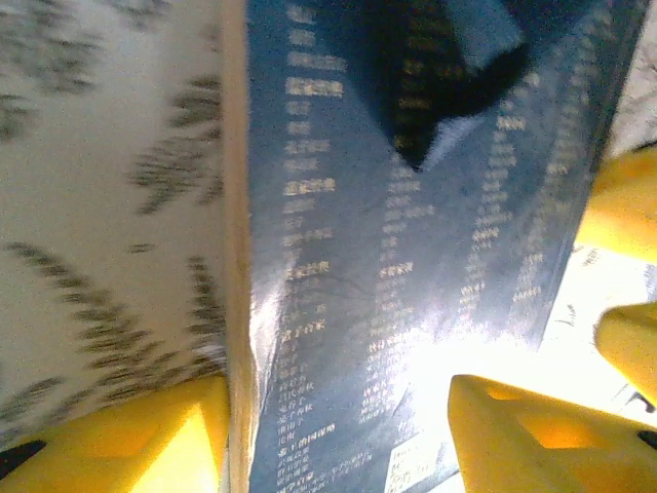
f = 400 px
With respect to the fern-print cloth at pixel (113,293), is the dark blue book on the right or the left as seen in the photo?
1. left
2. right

2

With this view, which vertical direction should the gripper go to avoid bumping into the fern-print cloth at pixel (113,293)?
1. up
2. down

2

